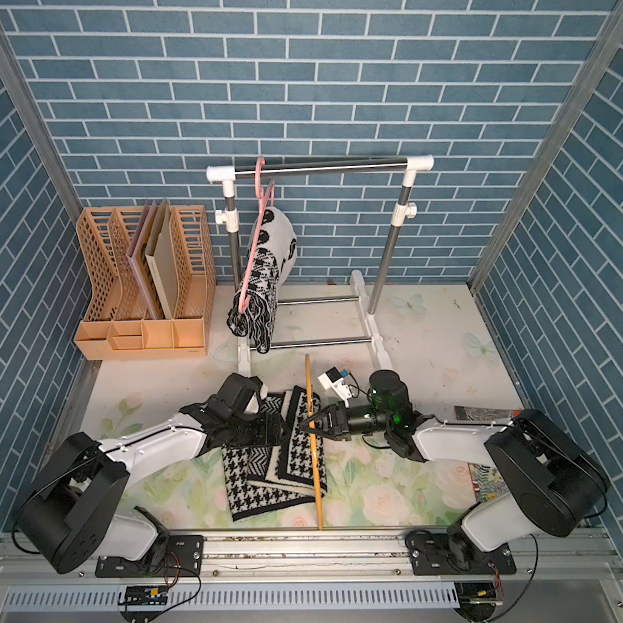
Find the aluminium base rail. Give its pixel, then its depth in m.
(581, 578), 0.741 m
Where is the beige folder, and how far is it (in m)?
(162, 266), 0.898 m
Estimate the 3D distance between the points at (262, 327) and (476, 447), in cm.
48.6
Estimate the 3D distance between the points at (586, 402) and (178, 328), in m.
0.977
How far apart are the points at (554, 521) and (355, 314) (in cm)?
76.0
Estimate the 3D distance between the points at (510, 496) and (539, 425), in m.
0.107
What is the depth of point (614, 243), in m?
0.754
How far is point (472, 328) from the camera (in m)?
1.139
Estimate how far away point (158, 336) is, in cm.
105.1
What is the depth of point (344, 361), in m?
1.050
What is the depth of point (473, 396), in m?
0.992
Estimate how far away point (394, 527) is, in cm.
80.2
